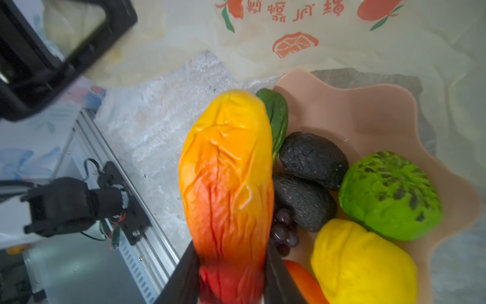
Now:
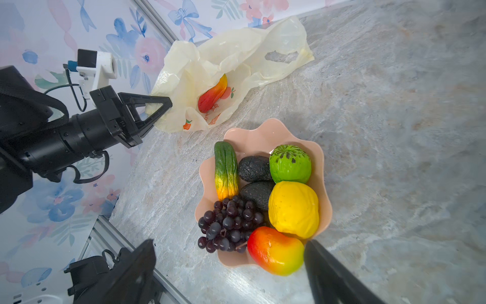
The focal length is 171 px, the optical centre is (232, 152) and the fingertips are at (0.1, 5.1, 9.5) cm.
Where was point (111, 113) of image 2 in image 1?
out of view
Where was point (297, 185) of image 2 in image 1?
[400, 261]
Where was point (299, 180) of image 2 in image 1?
[403, 244]
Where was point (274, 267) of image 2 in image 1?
out of view
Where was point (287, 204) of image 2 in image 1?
[369, 289]
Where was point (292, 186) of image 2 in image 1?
[391, 259]
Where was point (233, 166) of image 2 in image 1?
[278, 143]
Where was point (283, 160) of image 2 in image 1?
[398, 206]
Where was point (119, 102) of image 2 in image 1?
out of view
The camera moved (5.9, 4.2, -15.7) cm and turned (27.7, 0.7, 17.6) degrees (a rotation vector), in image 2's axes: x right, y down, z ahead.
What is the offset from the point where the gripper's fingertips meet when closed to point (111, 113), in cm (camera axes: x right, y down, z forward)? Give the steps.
Match in image 1: out of view, so can't triangulate
Depth ≈ 23.7 cm
Right of the camera ≈ -16.8 cm
Down from the camera ≈ -5.0 cm
From the fingertips = (right, down, depth) − fingertips = (-16.8, -5.0, 23.7) − (0.1, 5.1, 9.5) = (-16.9, -10.1, 14.2) cm
Between the fingers? no
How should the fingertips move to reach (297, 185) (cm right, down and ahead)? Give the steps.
Match in image 1: (400, 261)
Lens distortion: small
Without the rotation = (400, 261) rotated by (-27.7, -0.7, -17.6) degrees = (531, 332)
Shift in x = 531 − 297 = 234 px
Pixels from centre = 531 − 232 = 299 px
Depth = (focal length × move right − pixels from centre × move ahead) / shift = (171 × 5.9 − 299 × (-15.7)) / 234 = (1008.9 − (-4694.3)) / 234 = 5703.2 / 234 = 24.4 cm
Right of the camera ≈ 9.3 cm
Down from the camera ≈ 4.4 cm
From the fingertips = (right, down, depth) − fingertips = (9.3, 4.4, 24.4) − (0.1, 5.1, 9.5) = (9.2, -0.7, 14.9) cm
Between the fingers? no
